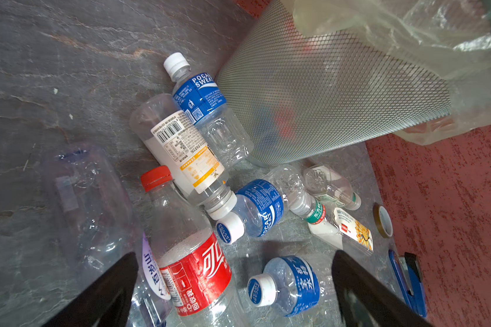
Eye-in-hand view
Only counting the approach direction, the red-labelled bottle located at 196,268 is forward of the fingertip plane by five centimetres.
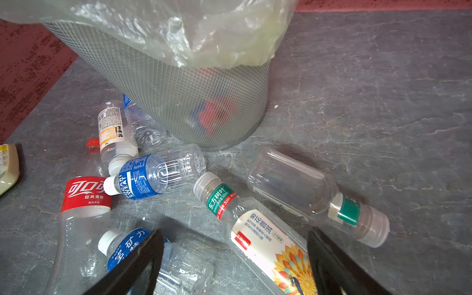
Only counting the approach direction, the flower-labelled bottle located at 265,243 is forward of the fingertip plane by five centimetres.
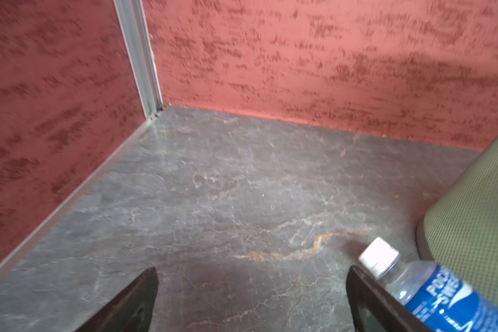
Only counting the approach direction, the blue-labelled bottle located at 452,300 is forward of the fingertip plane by two centimetres.
